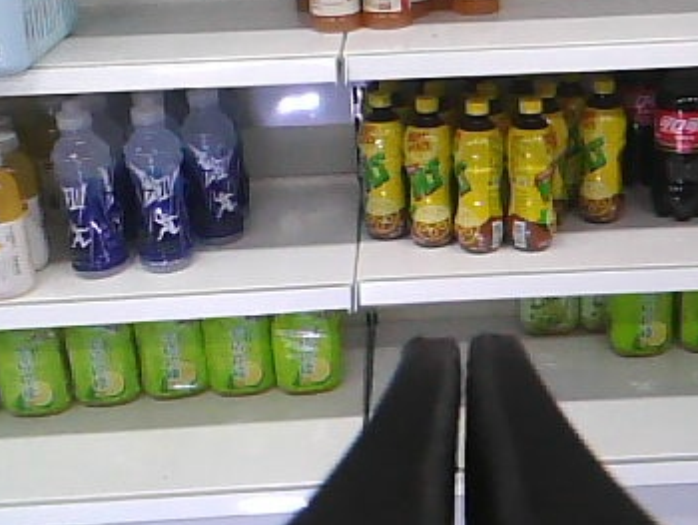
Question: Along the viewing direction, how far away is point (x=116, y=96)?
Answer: 131 centimeters

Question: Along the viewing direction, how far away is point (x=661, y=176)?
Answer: 133 centimeters

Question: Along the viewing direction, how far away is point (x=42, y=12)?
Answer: 117 centimeters

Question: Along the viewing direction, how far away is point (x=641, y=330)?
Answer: 147 centimeters

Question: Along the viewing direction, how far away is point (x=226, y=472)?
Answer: 136 centimeters

